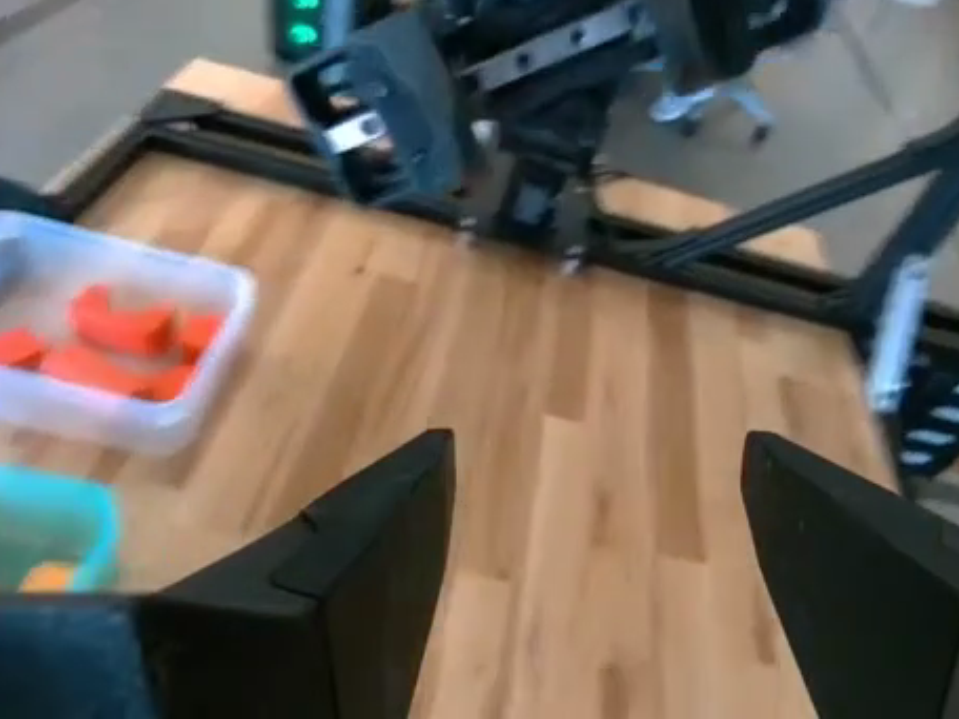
Q: Looking at this photo, what's the depth of the teal bin seen at column 43, row 516? Measure in inches. Reply in plain English.
A: Seen from the camera, the teal bin seen at column 43, row 516 lies at a depth of 14.8 in.
Q: How big is the sideways gap from the hand to the teal bin seen at column 43, row 516, and which way? Measure in inches. Reply in plain English.
A: The left/right gap between the gripper fingers and the teal bin seen at column 43, row 516 measures 11.5 in to the left.
